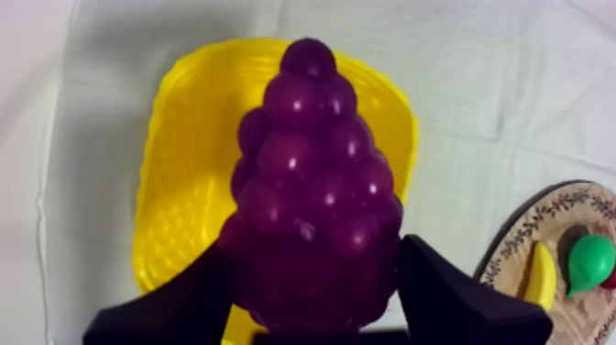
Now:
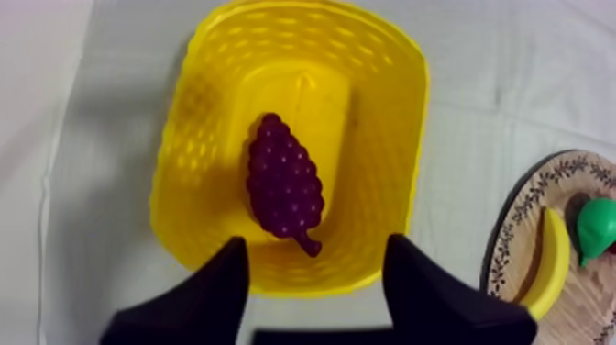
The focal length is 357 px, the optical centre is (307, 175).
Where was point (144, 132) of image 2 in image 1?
[129, 160]
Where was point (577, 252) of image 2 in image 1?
[566, 283]
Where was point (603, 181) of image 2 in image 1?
[603, 212]
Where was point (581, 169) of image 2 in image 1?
[581, 201]
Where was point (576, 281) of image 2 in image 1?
[560, 309]
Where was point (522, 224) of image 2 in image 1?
[510, 258]
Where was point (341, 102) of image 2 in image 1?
hidden
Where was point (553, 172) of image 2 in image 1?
[550, 206]
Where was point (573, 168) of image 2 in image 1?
[573, 201]
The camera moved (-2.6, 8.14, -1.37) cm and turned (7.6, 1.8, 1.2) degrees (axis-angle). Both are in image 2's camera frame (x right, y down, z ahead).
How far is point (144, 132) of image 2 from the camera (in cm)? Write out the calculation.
In image 1: (129, 160)
Lens distortion: too large to triangulate
Depth by eye ≈ 35.8 cm
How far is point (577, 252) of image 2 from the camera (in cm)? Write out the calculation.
In image 1: (566, 283)
Lens distortion: too large to triangulate
Depth by eye ≈ 37.2 cm
